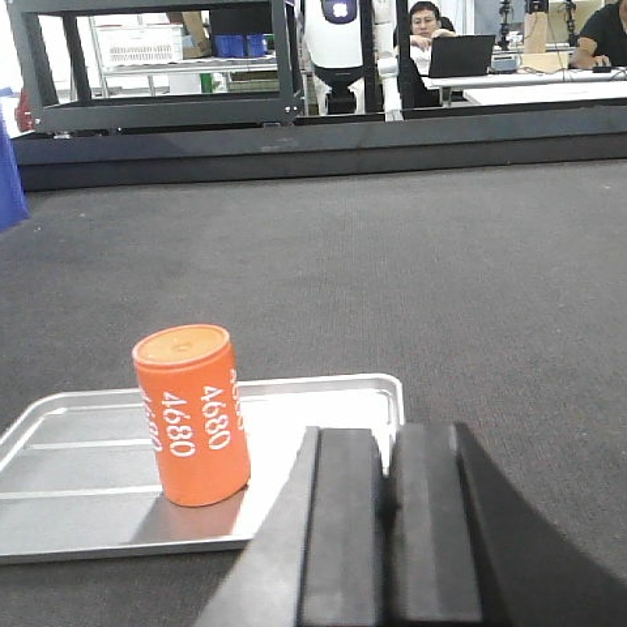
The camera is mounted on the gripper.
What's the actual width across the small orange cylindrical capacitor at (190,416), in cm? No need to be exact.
4cm

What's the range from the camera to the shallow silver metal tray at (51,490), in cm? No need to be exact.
34cm

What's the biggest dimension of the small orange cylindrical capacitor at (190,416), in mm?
89mm

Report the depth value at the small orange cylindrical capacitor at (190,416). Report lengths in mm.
304mm

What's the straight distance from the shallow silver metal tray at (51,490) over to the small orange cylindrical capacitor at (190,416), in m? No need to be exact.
0.10m

